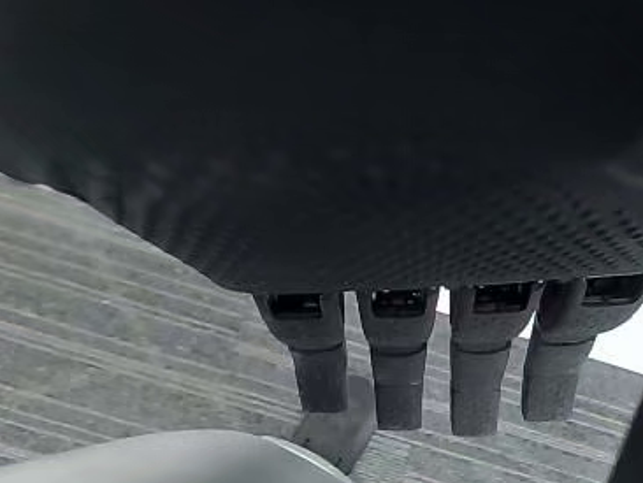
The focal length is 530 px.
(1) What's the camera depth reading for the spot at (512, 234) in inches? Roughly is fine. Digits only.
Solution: 3
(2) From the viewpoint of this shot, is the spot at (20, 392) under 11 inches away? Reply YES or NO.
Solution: NO.
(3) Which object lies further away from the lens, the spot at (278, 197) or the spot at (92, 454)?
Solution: spot at (92, 454)
